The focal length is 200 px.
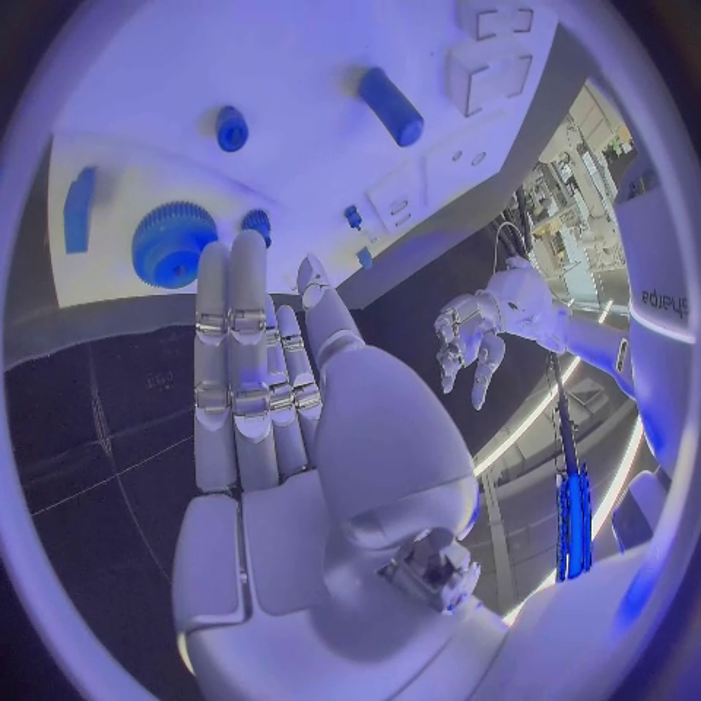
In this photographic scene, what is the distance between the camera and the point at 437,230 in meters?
0.38

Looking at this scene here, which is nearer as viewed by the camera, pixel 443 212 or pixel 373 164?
pixel 373 164

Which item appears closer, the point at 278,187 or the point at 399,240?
the point at 278,187

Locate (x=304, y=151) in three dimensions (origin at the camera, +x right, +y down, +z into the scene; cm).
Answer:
(-2.4, -9.8, 9.6)

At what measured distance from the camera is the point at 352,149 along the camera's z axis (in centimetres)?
11.2

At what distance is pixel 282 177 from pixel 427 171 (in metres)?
0.16

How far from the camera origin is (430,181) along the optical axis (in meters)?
0.19

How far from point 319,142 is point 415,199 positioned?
171mm

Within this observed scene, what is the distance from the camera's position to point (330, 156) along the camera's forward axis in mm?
110

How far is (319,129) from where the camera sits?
0.282 ft

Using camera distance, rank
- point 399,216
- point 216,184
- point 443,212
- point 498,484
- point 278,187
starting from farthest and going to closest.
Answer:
point 498,484
point 443,212
point 399,216
point 278,187
point 216,184

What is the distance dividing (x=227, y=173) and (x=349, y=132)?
0.08m

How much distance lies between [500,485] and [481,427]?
2007mm

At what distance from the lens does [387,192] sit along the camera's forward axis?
0.590 feet

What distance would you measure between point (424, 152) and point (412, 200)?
71 mm

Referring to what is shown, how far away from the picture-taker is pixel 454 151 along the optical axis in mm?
147

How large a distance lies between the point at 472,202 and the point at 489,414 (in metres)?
1.27

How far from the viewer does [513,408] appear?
113.8cm

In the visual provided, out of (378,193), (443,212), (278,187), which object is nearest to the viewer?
(278,187)

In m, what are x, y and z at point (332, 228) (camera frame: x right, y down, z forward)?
(-0.013, -0.109, 0.205)

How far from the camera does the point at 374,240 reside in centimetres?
28.7

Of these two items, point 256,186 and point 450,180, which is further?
point 450,180

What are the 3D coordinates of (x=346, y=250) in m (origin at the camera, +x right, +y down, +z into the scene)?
(0.004, -0.117, 0.274)
